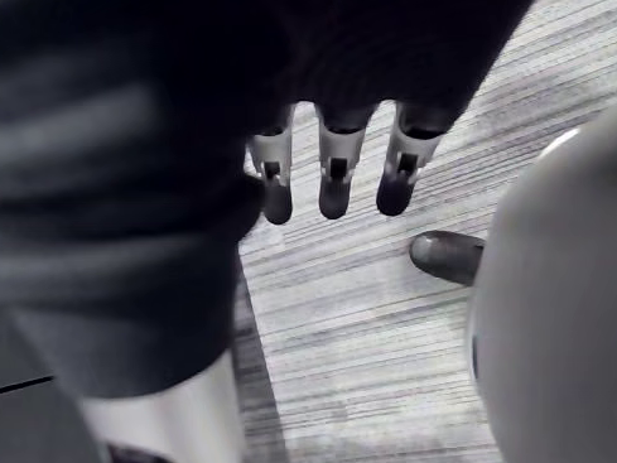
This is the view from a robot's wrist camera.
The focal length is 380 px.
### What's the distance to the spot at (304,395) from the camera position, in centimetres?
Somewhere near 60.1 centimetres.

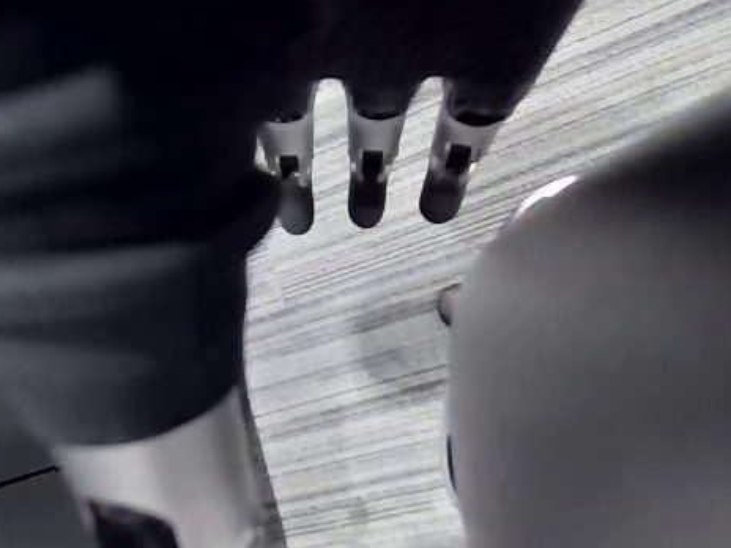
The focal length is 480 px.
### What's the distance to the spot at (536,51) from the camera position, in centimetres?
Somewhere near 8.2 centimetres.

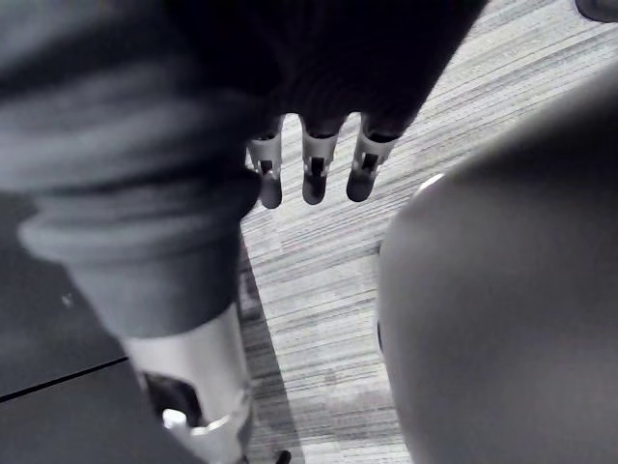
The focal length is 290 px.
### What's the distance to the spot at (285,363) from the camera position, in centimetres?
Somewhere near 62.8 centimetres.

